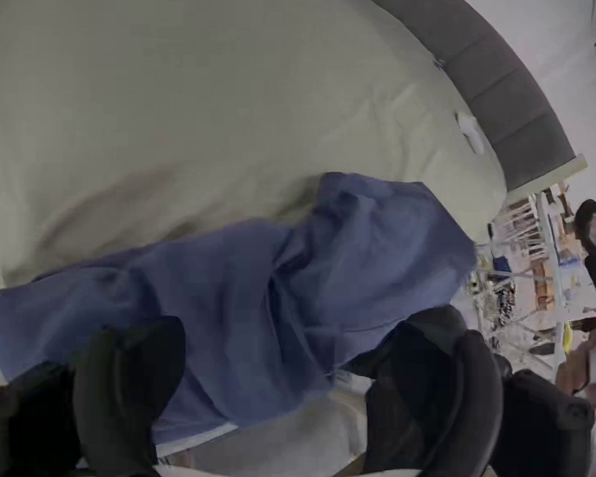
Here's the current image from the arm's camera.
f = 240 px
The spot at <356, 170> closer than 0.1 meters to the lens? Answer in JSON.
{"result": false}

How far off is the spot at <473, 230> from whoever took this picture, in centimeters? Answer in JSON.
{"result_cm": 40.6}

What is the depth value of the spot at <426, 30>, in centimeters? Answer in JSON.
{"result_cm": 56.6}

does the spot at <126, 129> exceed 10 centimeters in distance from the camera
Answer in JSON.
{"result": true}

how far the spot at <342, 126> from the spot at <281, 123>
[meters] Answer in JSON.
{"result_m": 0.090}

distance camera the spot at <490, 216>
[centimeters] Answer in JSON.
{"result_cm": 47.2}

